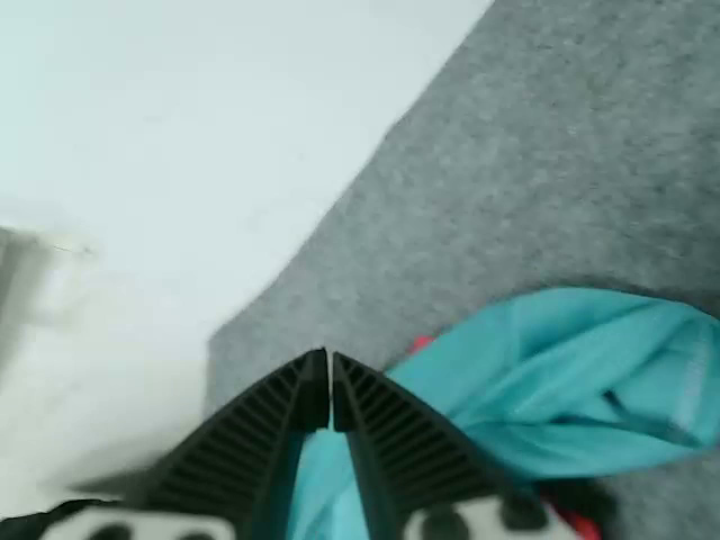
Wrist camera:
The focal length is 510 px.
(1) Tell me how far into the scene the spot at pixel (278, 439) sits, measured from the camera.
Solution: around 97 mm
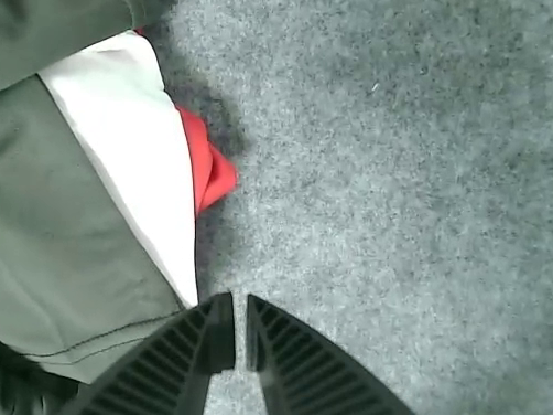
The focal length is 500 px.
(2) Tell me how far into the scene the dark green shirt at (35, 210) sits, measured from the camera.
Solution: around 156 mm
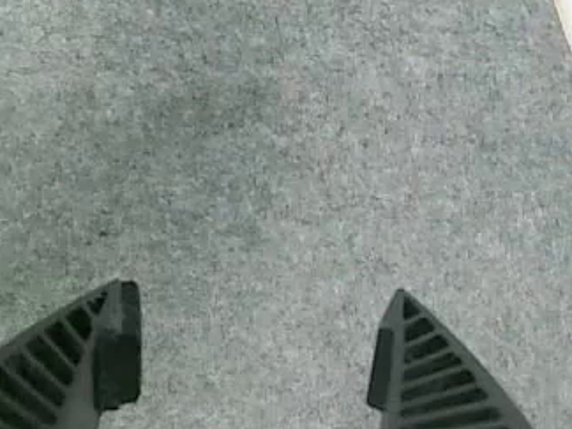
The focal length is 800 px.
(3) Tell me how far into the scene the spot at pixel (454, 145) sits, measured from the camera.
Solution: around 447 mm
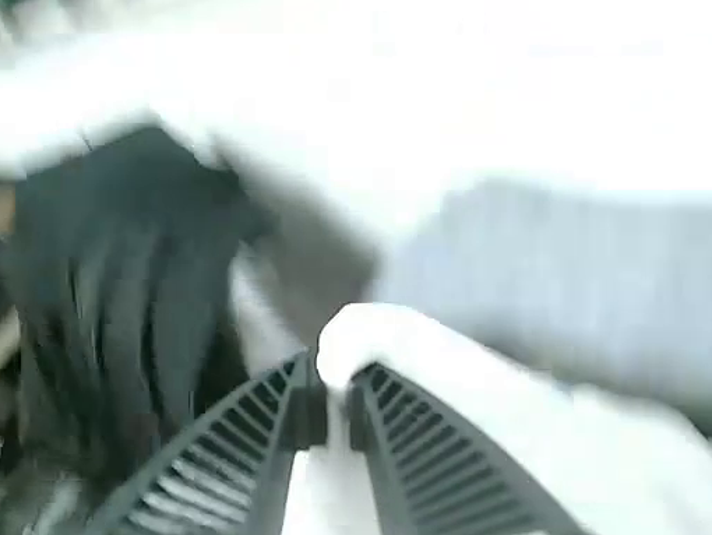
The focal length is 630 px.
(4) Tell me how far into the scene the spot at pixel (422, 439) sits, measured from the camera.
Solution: around 102 mm
